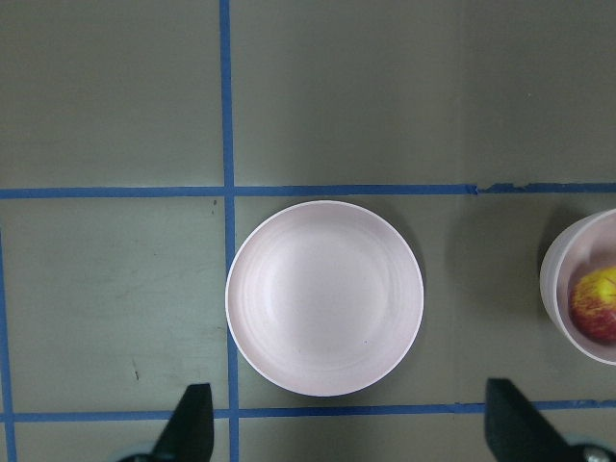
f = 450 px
The depth of the plate at (324, 299) is 0.473 metres.
From where the picture was taken, point (237, 286) is about 0.452 metres away.
The Euclidean distance from point (376, 115) to the plate at (324, 299) measures 0.200 metres.
